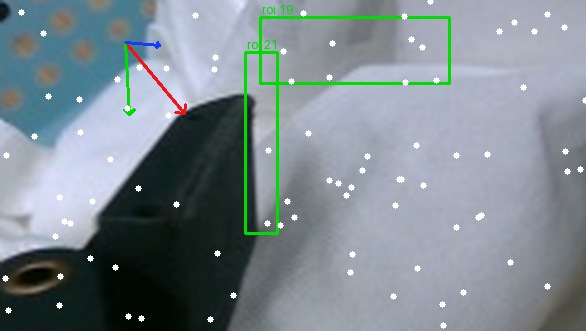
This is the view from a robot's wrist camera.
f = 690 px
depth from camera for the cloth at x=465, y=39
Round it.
Approx. 4 inches
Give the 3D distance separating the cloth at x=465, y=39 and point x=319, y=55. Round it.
Approx. 2 inches
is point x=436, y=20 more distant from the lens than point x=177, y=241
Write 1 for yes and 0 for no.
1
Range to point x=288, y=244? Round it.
Approx. 4 inches
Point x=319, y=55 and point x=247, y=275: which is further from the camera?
Point x=319, y=55
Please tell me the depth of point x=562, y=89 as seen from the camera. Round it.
Approx. 3 inches
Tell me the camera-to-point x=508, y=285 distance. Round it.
Approx. 3 inches
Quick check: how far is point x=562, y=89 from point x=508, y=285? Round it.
Approx. 1 inch
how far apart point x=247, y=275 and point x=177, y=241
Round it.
Approx. 1 inch
